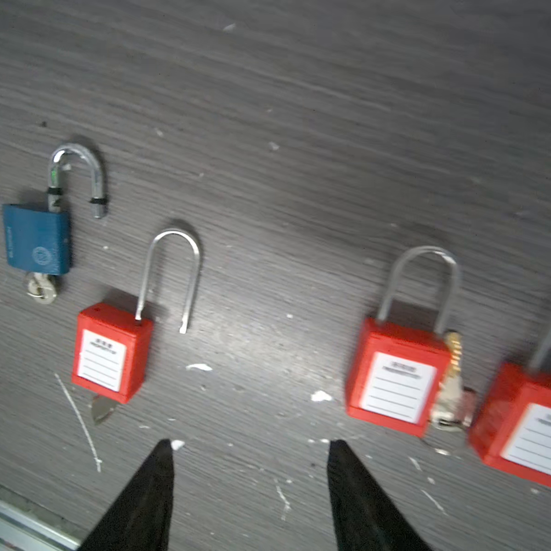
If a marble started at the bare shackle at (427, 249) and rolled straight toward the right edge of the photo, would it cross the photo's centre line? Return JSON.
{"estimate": "no"}
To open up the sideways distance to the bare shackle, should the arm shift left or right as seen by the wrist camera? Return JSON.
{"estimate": "left"}
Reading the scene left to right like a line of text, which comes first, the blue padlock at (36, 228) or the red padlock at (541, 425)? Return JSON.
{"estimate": "the blue padlock"}
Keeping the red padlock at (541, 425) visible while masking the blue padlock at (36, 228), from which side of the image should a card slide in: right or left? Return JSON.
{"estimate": "left"}
